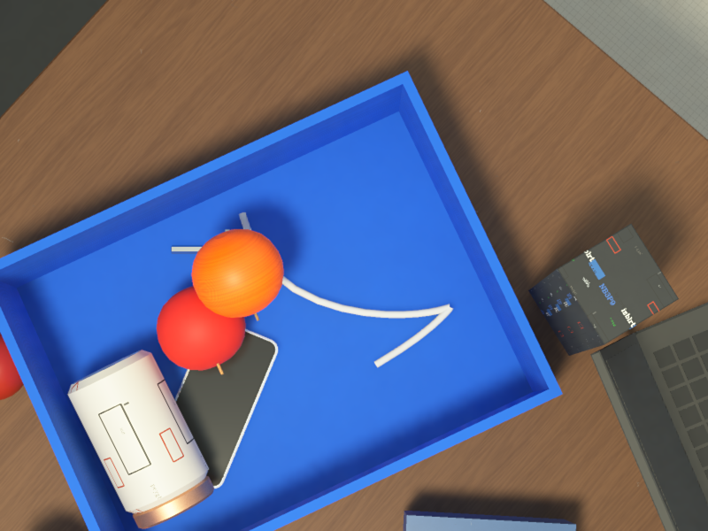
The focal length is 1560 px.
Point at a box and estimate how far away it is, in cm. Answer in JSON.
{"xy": [603, 292], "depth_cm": 121.8}
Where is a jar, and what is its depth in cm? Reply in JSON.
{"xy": [142, 439], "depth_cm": 131.4}
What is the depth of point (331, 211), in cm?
142.6
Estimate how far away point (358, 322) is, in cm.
141.6
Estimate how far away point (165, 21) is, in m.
1.446
